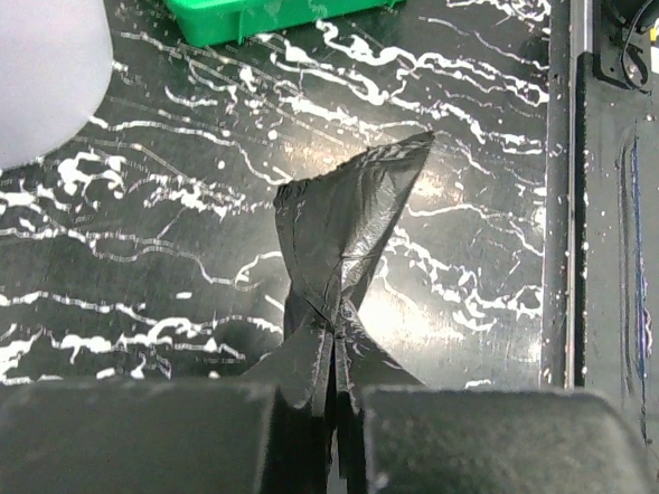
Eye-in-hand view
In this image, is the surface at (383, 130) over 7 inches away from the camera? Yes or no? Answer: Yes
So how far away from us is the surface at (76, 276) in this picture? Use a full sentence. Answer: Judging by eye, the surface at (76, 276) is 11.5 inches from the camera.
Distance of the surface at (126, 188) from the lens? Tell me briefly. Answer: The depth of the surface at (126, 188) is 12.4 inches.
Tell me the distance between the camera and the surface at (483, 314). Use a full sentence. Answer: Along the camera's viewing axis, the surface at (483, 314) is 14.1 inches out.
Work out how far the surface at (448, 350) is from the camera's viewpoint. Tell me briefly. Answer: The depth of the surface at (448, 350) is 13.5 inches.
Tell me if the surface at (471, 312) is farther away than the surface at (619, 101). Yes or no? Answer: No
